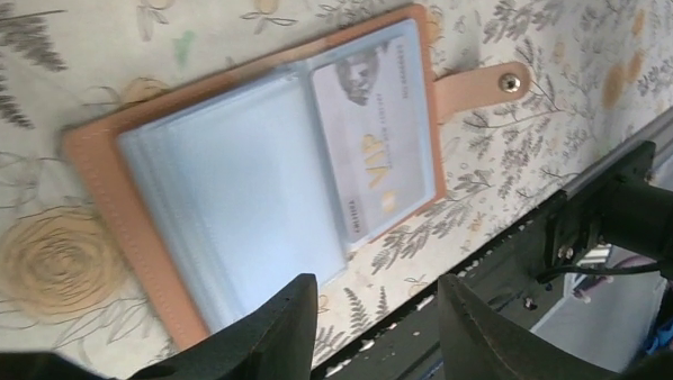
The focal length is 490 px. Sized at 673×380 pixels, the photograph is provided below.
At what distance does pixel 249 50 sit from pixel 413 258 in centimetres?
15.4

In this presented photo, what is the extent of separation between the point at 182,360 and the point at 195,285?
10.7cm

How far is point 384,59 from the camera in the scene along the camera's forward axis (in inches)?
8.40

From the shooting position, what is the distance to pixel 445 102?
0.845 feet

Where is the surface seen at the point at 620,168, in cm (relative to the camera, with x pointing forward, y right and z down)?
(42.9, 26.7, -2.1)

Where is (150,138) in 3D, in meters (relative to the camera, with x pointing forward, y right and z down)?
(0.160, -0.058, -0.016)

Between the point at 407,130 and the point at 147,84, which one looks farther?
the point at 407,130

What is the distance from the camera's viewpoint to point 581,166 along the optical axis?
1.298ft

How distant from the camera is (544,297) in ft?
1.348

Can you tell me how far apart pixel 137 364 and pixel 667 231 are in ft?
1.289

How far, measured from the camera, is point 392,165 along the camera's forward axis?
23.6 centimetres

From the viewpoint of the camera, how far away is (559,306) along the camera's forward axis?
0.447 meters

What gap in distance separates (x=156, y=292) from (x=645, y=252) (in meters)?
0.389

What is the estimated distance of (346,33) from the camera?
20.4cm

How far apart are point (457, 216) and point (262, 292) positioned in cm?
14.7

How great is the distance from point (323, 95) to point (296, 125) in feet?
0.058

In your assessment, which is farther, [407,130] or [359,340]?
[359,340]

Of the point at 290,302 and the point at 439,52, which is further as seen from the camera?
the point at 439,52

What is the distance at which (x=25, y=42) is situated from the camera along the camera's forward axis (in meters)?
0.144

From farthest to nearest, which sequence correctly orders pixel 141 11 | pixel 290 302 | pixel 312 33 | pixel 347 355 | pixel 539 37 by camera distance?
pixel 539 37, pixel 347 355, pixel 312 33, pixel 141 11, pixel 290 302

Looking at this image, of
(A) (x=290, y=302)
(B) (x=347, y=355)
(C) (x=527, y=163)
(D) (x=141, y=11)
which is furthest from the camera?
(C) (x=527, y=163)

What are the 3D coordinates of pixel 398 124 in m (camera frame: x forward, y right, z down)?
(0.231, 0.030, -0.031)

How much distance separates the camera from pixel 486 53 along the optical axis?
0.272 meters
